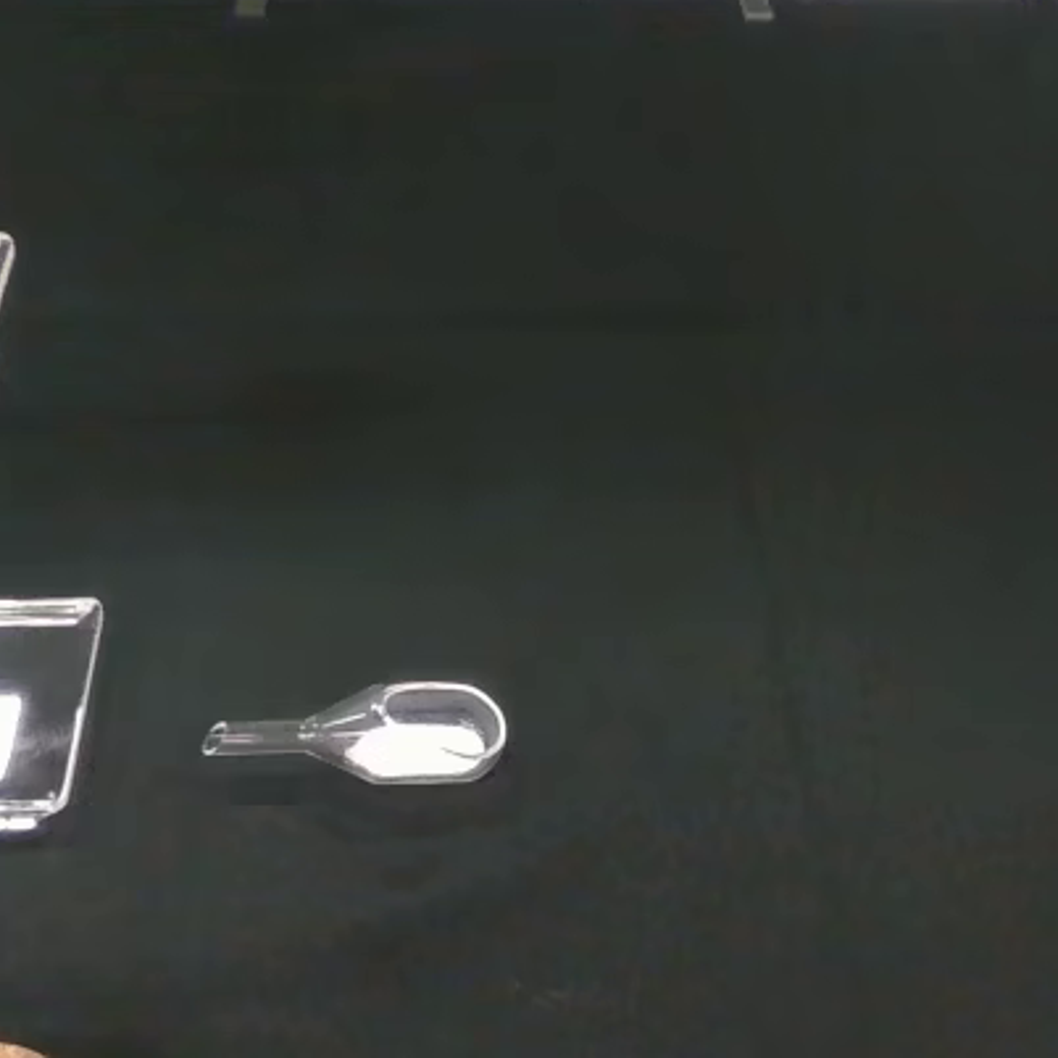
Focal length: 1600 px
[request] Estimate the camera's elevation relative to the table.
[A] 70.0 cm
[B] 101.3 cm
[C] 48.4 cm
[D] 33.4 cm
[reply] C
